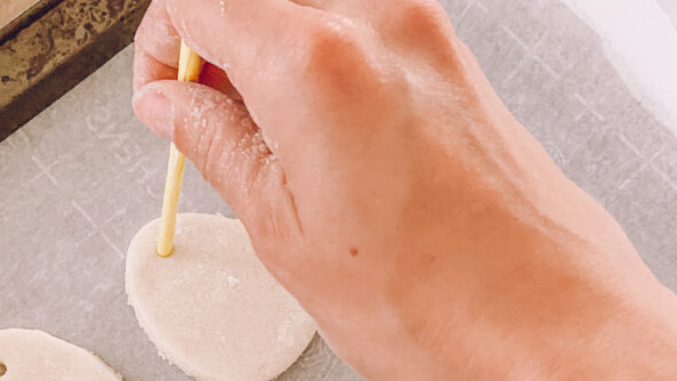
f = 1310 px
- camera to the wooden skewer distance pls
Options: 0.34 metres | 0.93 metres | 0.57 metres | 0.21 metres
- 0.34 metres
- Along the viewing direction, how far away is the spot at pixel 650,215?
Options: 0.40 metres | 0.64 metres | 0.25 metres
- 0.40 metres
- What's the depth to the spot at pixel 428,243?
Options: 0.15 metres | 0.29 metres | 0.58 metres
- 0.29 metres
- Compute the depth of the spot at pixel 267,308 in camera coordinates.
Options: 0.39 metres | 0.20 metres | 0.05 metres | 0.10 metres
- 0.39 metres
- How far off is the spot at pixel 29,282 from whoever took this picture?
Options: 0.39 metres | 0.27 metres
- 0.39 metres
